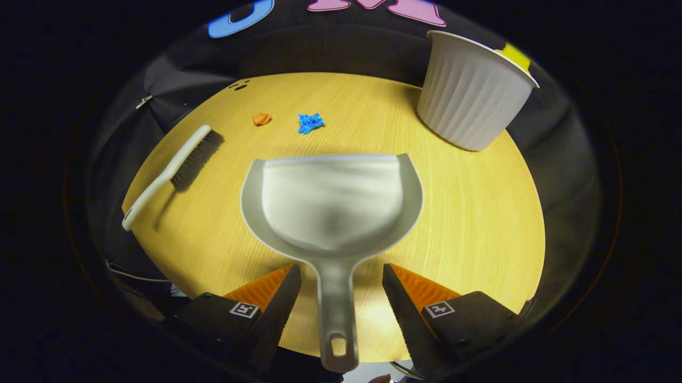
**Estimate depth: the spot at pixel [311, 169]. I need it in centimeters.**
Maybe 21.6 centimeters.

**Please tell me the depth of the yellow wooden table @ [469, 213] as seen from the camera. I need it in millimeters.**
The depth is 197 millimeters.

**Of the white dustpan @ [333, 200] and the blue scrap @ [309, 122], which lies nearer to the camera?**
Closer: the white dustpan

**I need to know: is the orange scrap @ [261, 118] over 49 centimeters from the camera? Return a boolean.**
false

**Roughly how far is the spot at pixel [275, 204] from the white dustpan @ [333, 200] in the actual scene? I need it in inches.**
About 2.9 inches, straight-line.

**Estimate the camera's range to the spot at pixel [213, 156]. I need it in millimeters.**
Around 255 millimeters.

